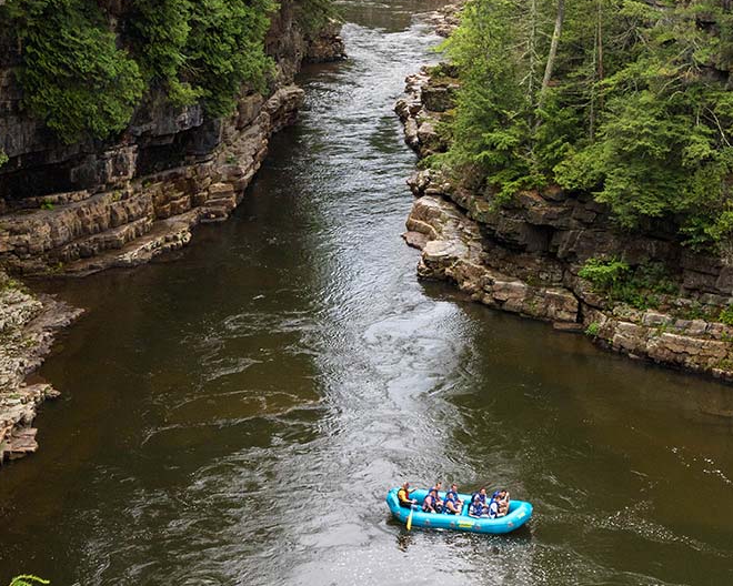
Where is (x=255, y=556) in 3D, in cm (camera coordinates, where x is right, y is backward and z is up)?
(-262, -2720, -629)

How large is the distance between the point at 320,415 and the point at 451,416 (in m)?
3.93

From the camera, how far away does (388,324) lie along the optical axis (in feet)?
131

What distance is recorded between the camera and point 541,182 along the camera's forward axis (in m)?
41.7

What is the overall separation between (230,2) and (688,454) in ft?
95.9

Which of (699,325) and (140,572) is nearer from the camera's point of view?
(140,572)

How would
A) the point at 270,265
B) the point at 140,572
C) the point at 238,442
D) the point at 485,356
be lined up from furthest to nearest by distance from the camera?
the point at 270,265 > the point at 485,356 > the point at 238,442 > the point at 140,572

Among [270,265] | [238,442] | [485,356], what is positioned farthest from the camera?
[270,265]

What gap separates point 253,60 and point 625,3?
18013mm

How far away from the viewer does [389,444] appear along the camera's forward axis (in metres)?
32.2

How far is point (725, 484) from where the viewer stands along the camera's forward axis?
30757mm

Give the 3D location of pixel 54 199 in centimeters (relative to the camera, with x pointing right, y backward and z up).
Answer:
(-1214, -4434, 368)

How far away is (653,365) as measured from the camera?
3741 centimetres

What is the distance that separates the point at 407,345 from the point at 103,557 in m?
14.3

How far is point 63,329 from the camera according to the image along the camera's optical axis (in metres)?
38.8

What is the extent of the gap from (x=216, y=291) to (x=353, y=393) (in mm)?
9605

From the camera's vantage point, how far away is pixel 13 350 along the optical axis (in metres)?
36.2

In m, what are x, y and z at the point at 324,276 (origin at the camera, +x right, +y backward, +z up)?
(-1.60, -43.70, 0.63)

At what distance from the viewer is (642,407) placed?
34.8 m

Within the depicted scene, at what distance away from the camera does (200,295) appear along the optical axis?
137 feet

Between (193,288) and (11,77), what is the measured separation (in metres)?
10.0

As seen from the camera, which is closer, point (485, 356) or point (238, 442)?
point (238, 442)
